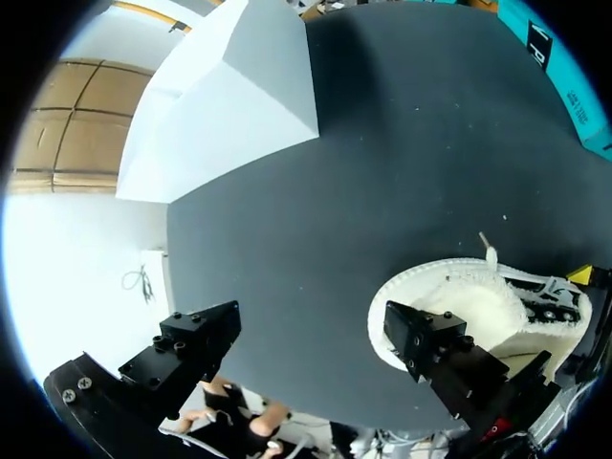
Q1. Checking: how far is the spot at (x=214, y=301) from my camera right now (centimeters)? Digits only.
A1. 28.1

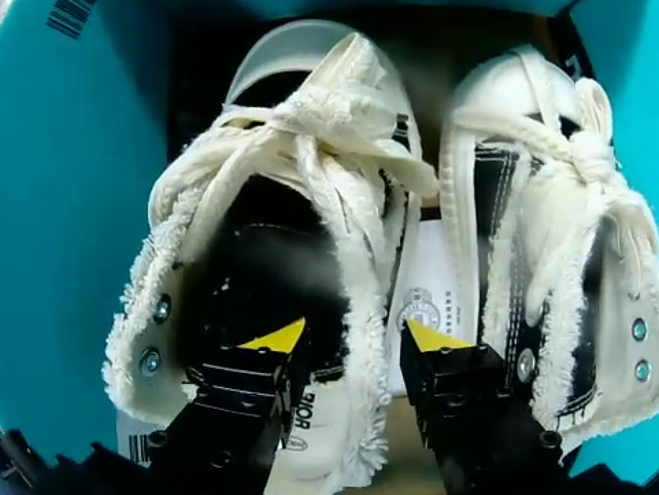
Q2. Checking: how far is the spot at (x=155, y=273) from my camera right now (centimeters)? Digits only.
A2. 7.0

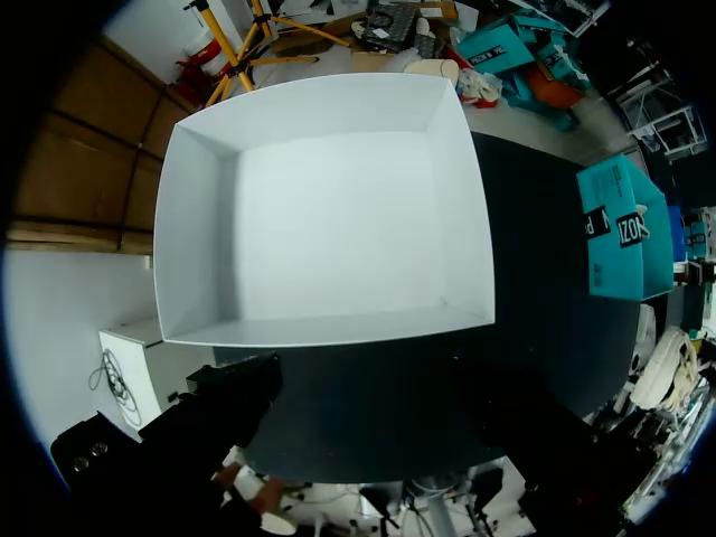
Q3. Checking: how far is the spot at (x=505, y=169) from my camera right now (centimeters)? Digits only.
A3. 34.7

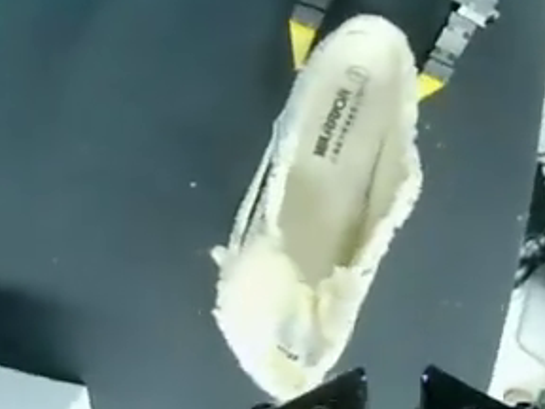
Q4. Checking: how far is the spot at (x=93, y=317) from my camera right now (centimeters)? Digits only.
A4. 30.6

